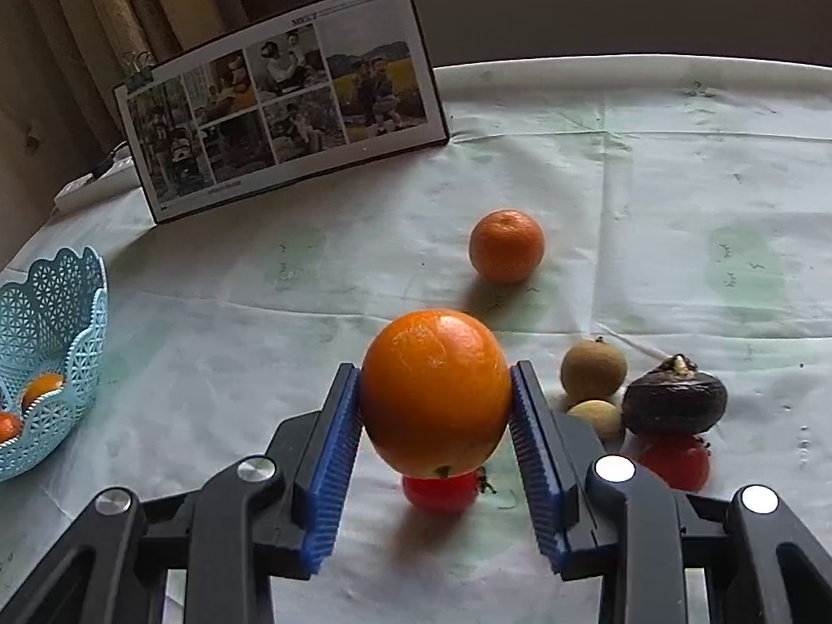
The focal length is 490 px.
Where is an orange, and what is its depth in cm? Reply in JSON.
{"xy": [432, 374], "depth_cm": 10.3}
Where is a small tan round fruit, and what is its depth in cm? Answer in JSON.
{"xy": [592, 371], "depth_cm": 18.3}
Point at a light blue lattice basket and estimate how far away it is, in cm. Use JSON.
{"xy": [46, 323], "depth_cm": 31.6}
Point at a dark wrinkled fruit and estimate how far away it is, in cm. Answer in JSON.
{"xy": [672, 399], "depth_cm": 14.8}
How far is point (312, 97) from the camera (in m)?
0.39
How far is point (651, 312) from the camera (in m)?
0.22
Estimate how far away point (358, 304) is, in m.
0.27
